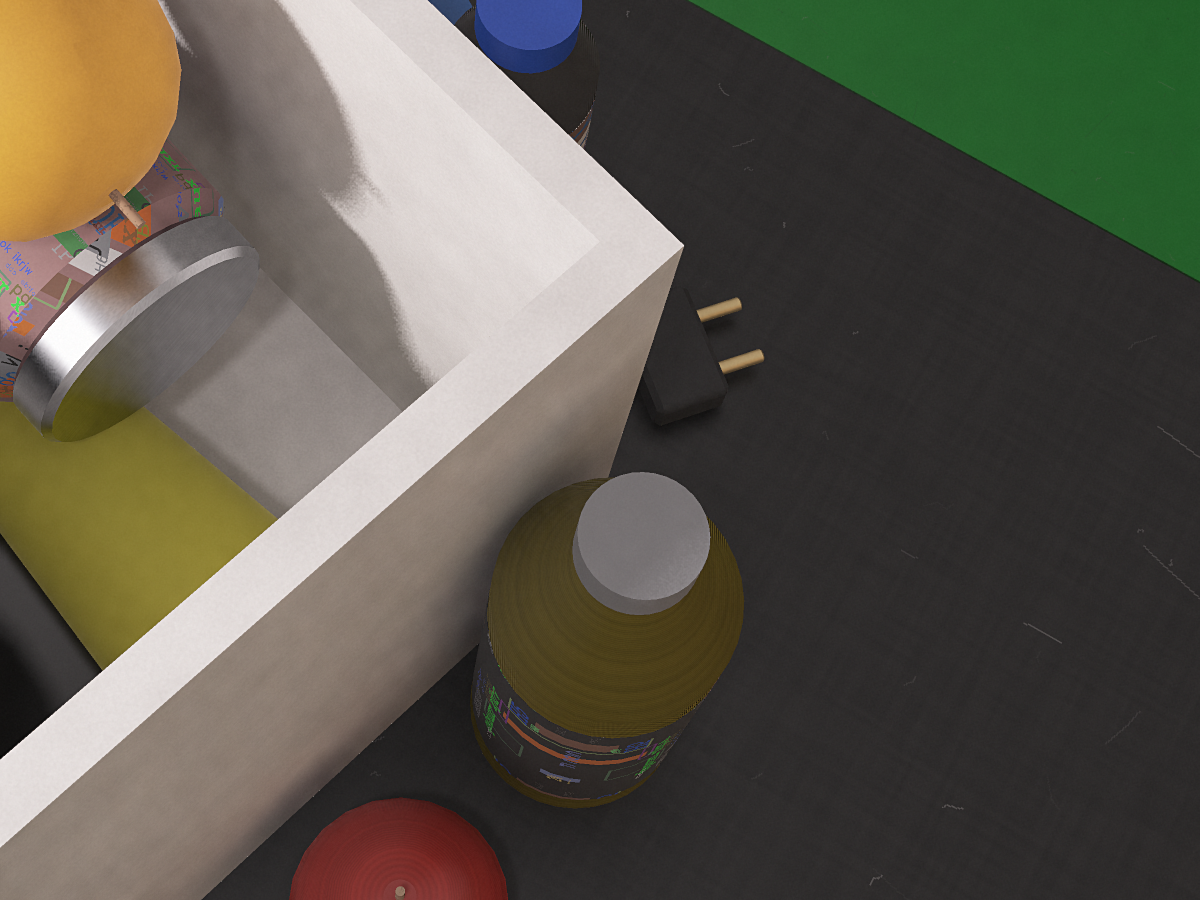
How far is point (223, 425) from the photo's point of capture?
0.644 metres

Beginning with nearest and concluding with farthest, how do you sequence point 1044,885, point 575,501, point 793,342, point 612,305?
point 612,305, point 575,501, point 1044,885, point 793,342

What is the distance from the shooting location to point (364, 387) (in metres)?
0.653

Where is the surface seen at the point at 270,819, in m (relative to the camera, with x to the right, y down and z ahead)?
(-0.093, 0.104, 0.586)

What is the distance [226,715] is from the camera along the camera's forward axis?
0.445 metres

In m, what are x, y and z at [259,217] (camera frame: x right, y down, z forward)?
(-0.102, -0.070, 0.623)

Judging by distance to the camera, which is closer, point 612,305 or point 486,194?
point 612,305

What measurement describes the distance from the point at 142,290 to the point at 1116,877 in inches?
13.33

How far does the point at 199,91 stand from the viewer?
0.581 metres

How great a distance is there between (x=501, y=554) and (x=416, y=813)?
0.094 m

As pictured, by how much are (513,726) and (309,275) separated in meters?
0.159

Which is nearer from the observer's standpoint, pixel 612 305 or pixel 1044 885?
pixel 612 305

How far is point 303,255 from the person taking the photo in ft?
2.019

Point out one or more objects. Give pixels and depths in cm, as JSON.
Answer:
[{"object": "plug", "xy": [687, 361], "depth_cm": 65.4}]

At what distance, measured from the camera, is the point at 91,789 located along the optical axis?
0.404 m

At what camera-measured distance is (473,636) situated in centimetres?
61.5

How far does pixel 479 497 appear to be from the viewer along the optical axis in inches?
18.67

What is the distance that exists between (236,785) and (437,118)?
0.173 m
